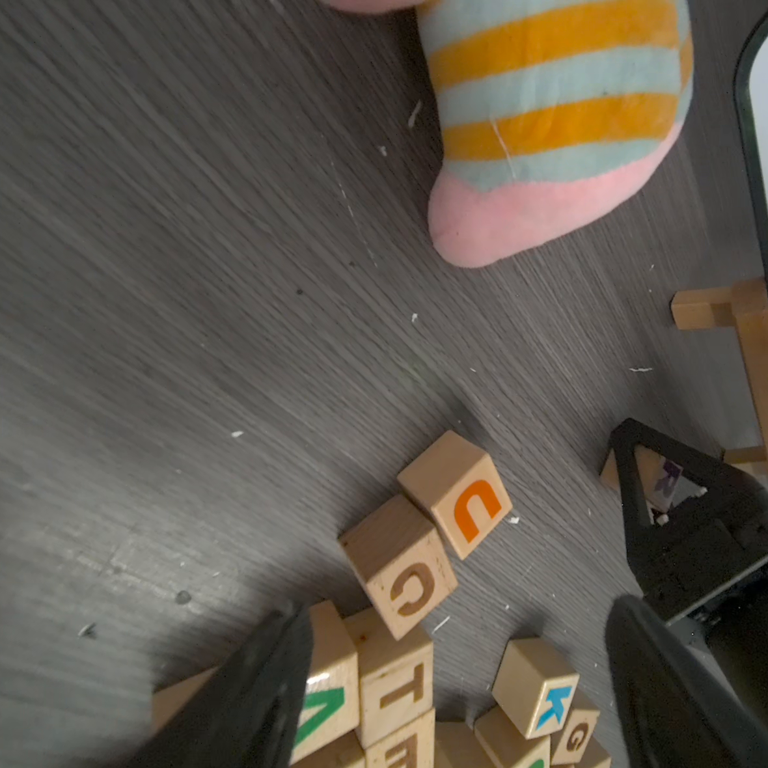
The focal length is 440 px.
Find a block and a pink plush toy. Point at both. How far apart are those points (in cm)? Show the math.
Block: pixel (450, 478), depth ~ 16.1 cm
Pink plush toy: pixel (558, 79), depth ~ 10.5 cm
Difference across the image ~ 10.5 cm
Depth difference = 16.1 - 10.5 = 5.6 cm
Total distance = sqrt(difference across the image**2 + depth difference**2) = sqrt(10.5**2 + 5.6**2) = 11.9 cm
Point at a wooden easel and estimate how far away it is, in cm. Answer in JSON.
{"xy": [736, 307], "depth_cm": 22.8}
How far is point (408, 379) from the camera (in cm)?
17.2
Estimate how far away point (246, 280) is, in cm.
13.4
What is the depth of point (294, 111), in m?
0.13
